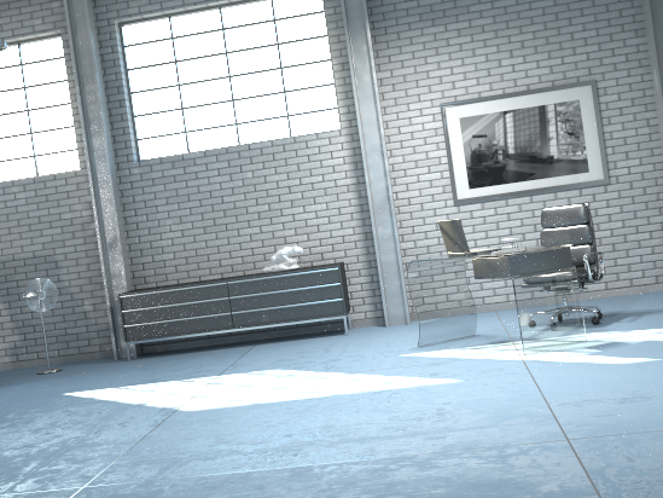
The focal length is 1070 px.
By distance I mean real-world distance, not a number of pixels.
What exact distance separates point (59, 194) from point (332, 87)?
10.1 feet

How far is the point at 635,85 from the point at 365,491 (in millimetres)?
7133

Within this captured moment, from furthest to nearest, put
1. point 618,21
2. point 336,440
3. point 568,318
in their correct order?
point 618,21
point 568,318
point 336,440

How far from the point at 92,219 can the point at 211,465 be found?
20.4 feet

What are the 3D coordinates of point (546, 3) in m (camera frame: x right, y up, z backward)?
(2.08, 2.40, -10.64)

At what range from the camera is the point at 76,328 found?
442 inches

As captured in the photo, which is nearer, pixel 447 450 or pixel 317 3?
pixel 447 450

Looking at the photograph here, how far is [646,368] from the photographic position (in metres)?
6.63

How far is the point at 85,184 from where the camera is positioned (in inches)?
439

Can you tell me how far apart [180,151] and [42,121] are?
1.57 m

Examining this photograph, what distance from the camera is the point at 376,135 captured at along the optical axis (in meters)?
10.6

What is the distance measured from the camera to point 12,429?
731cm

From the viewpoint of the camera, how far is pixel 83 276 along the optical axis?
11.2m

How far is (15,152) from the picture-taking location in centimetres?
1141

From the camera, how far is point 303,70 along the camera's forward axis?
36.3 feet

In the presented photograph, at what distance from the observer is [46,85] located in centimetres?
1134

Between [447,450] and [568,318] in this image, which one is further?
[568,318]

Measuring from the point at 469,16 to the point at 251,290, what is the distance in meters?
3.45

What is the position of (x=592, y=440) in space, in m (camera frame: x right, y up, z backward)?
(1.17, -0.87, -4.98)

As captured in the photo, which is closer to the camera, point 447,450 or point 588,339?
point 447,450

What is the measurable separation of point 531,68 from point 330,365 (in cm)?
399

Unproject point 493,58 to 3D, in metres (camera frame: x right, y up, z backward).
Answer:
(1.58, 1.87, -10.71)

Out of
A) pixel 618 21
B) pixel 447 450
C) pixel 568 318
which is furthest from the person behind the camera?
pixel 618 21
